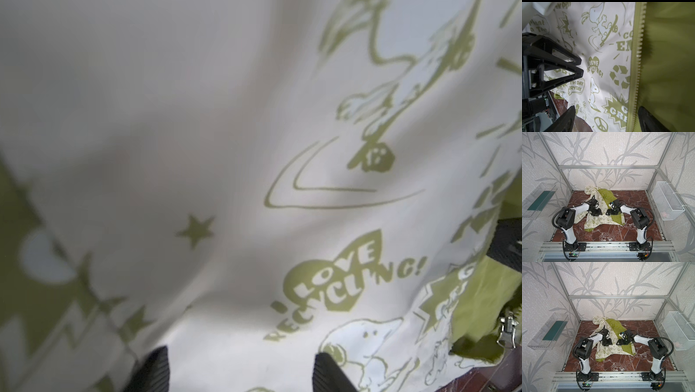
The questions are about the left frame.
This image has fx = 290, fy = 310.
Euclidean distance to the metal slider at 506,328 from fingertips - 0.259m.
